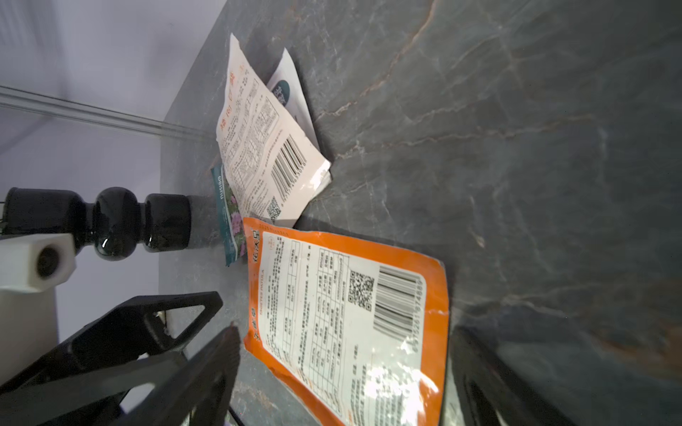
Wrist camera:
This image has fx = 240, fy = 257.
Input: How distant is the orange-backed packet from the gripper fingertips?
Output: Approx. 1.7 inches
